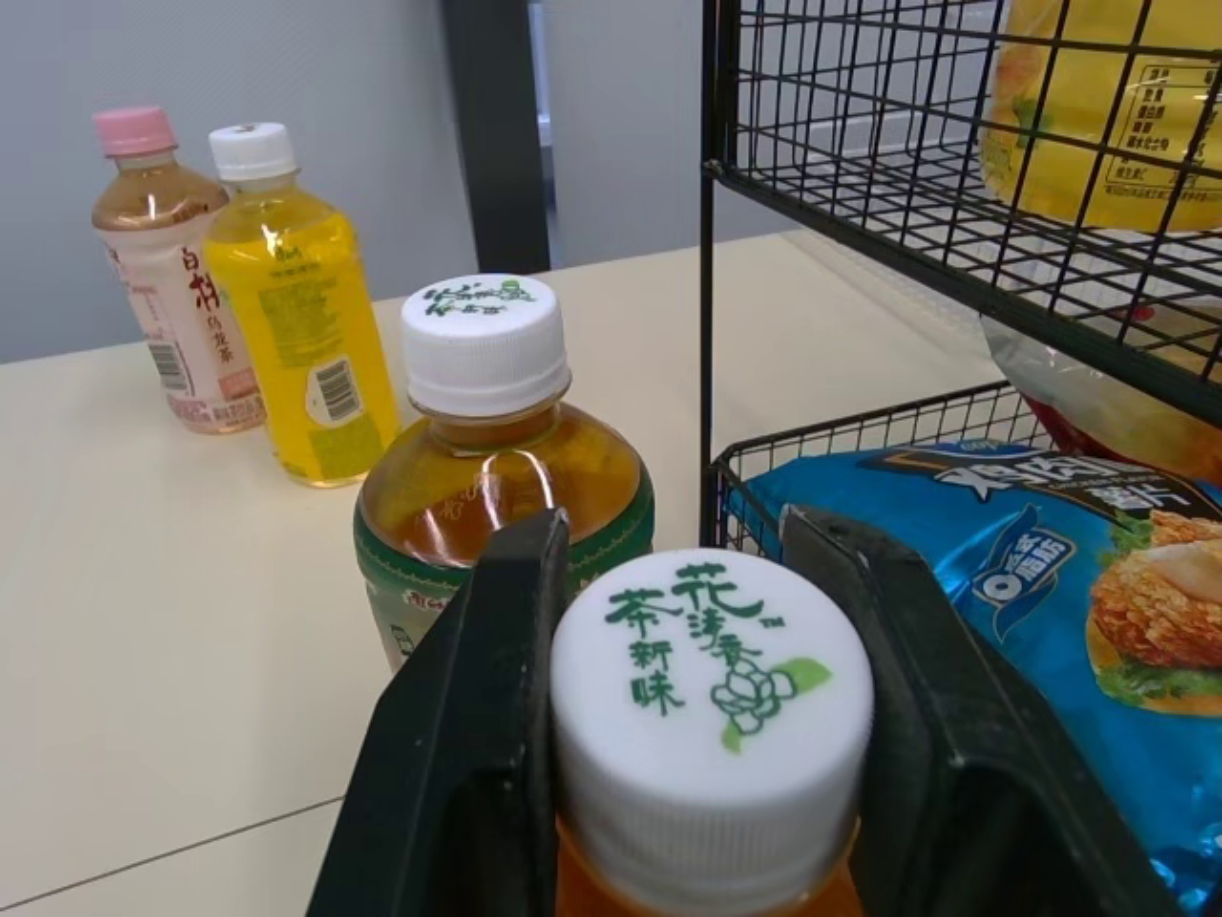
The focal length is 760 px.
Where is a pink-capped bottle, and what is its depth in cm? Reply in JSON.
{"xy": [170, 289], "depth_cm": 34.8}
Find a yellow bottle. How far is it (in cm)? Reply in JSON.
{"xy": [304, 316], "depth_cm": 30.2}
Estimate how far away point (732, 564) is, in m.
0.079
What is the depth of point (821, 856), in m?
0.064
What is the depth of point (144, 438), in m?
0.393
